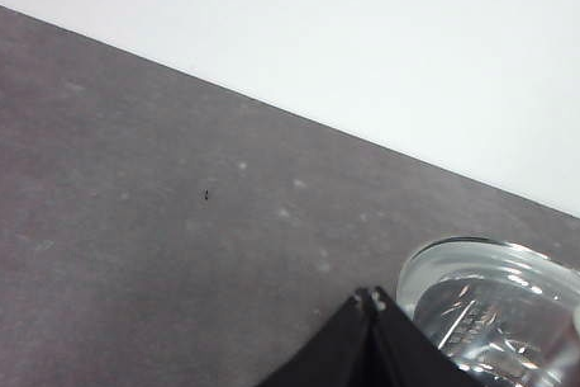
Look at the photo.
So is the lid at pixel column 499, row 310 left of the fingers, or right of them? right
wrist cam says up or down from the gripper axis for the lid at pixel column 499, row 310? down
